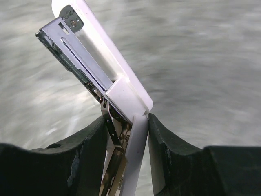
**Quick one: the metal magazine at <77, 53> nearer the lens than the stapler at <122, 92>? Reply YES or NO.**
YES

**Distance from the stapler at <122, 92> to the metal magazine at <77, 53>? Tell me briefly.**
roughly 1.6 inches

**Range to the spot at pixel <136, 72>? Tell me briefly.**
Roughly 8.6 inches from the viewpoint.

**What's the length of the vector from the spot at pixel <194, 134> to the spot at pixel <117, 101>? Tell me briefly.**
Straight line: 6.9 inches.

